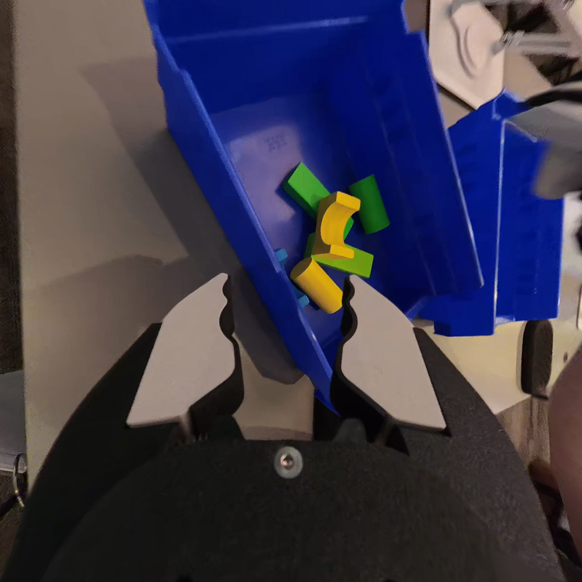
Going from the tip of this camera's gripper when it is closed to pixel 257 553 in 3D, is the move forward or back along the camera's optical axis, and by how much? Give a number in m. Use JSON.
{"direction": "back", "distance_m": 0.106}

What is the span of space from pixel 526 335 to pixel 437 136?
594mm

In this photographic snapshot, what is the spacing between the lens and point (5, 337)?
2.216ft

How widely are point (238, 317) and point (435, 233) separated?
23.1cm

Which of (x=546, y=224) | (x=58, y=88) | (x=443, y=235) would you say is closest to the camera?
(x=58, y=88)

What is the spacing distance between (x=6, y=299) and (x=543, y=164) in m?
1.097

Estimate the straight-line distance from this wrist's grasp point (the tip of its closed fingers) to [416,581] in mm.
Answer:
121

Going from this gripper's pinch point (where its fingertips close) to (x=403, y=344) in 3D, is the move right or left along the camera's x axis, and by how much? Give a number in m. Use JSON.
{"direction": "right", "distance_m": 0.039}

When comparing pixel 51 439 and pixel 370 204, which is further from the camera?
pixel 370 204

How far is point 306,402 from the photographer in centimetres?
28.6

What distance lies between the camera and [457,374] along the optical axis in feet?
0.241

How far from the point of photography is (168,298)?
0.211 meters

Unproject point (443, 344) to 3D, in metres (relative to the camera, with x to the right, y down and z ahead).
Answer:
(0.259, 0.091, 0.417)

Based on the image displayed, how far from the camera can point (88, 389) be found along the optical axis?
18.7 centimetres

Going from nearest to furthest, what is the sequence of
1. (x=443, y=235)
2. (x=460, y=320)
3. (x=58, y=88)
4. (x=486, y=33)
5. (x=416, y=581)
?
(x=416, y=581)
(x=58, y=88)
(x=443, y=235)
(x=460, y=320)
(x=486, y=33)

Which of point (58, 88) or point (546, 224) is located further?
point (546, 224)

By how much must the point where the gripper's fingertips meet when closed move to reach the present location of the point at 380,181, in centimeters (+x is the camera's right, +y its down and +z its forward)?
(10.5, -12.0, 14.0)

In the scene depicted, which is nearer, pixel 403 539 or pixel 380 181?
pixel 403 539

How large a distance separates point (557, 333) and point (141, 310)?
3.272 ft

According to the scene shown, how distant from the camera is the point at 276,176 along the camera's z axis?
252mm

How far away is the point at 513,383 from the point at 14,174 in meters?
1.382

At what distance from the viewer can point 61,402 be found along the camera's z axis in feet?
0.588

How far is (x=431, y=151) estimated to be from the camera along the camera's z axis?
23.3cm

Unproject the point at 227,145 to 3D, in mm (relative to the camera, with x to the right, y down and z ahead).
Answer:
(-59, -135, 227)

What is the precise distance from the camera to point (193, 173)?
211mm

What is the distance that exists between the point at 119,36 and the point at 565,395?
22.91 inches

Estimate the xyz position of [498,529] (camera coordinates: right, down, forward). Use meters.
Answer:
(0.038, 0.043, 0.044)
